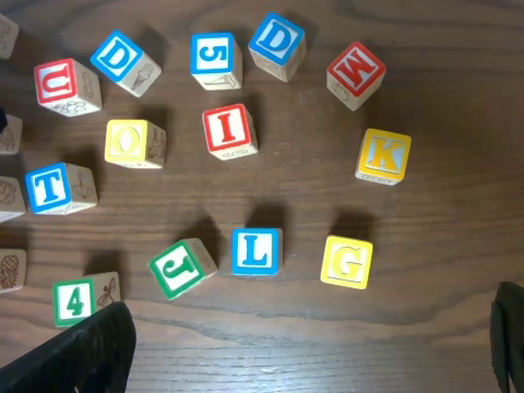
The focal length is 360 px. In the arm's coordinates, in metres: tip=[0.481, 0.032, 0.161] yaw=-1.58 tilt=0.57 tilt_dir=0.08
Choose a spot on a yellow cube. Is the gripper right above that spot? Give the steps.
Yellow cube: at (347, 251)
Going straight down, the gripper lands at: (316, 275)
Offset right in the picture ≈ 0.021 m
Offset up in the picture ≈ 0.017 m
Picture right, in the arm's axes = (cos(yaw), sin(yaw)) = (cos(-1.58), sin(-1.58)) = (-0.009, -1.000)
Picture up, in the arm's axes = (-sin(yaw), cos(yaw)) = (1.000, -0.009)
Move = offset right * picture right + offset up * picture up = 0.021 * (-0.009, -1.000) + 0.017 * (1.000, -0.009) = (0.017, -0.021) m
Target = tip + move = (0.481, 0.032) + (0.017, -0.021) = (0.498, 0.011) m
Length of the move = sqrt(0.017^2 + (-0.021)^2) = 0.027 m
Lined up (within 0.02 m)? 0.027 >= 0.02, so no
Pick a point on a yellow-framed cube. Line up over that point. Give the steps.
Yellow-framed cube: at (137, 140)
Going straight down, the gripper lands at: (316, 275)
Offset right in the picture ≈ -0.124 m
Offset up in the picture ≈ 0.093 m
Picture right, in the arm's axes = (cos(yaw), sin(yaw)) = (cos(-1.58), sin(-1.58)) = (-0.009, -1.000)
Picture up, in the arm's axes = (-sin(yaw), cos(yaw)) = (1.000, -0.009)
Move = offset right * picture right + offset up * picture up = -0.124 * (-0.009, -1.000) + 0.093 * (1.000, -0.009) = (0.094, 0.123) m
Target = tip + move = (0.481, 0.032) + (0.094, 0.123) = (0.575, 0.155) m
Length of the move = sqrt(0.094^2 + 0.123^2) = 0.155 m
Already lined up (within 0.02 m)? 0.155 >= 0.02, so no
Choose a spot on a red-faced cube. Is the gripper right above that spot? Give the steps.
Red-faced cube: at (67, 82)
Going straight down, the gripper lands at: (316, 275)
Offset right in the picture ≈ -0.178 m
Offset up in the picture ≈ 0.136 m
Picture right, in the arm's axes = (cos(yaw), sin(yaw)) = (cos(-1.58), sin(-1.58)) = (-0.009, -1.000)
Picture up, in the arm's axes = (-sin(yaw), cos(yaw)) = (1.000, -0.009)
Move = offset right * picture right + offset up * picture up = -0.178 * (-0.009, -1.000) + 0.136 * (1.000, -0.009) = (0.138, 0.177) m
Target = tip + move = (0.481, 0.032) + (0.138, 0.177) = (0.619, 0.209) m
Length of the move = sqrt(0.138^2 + 0.177^2) = 0.224 m
Lined up (within 0.02 m)? 0.224 >= 0.02, so no
